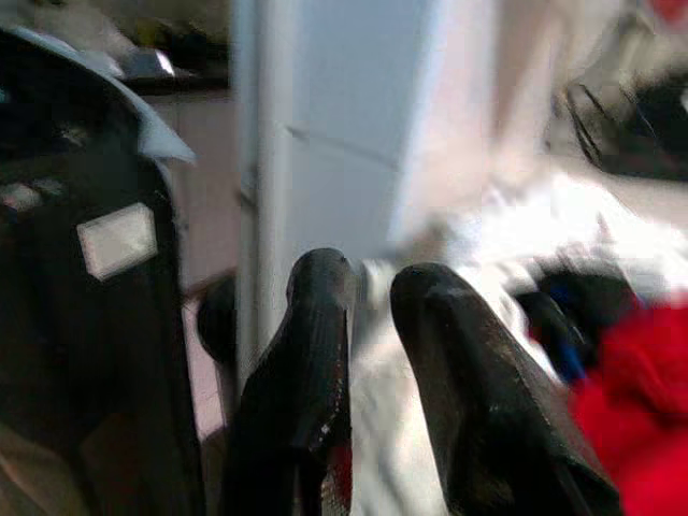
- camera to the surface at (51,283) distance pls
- Approx. 33.6 centimetres.
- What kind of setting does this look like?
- A cluttered indoor space
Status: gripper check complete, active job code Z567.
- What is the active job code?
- Z567
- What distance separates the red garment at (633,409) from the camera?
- Approx. 20.2 centimetres.
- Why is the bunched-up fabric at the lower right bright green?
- The bunched-up fabric at the lower right is red, not green.
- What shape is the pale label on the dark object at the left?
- Roughly rectangular
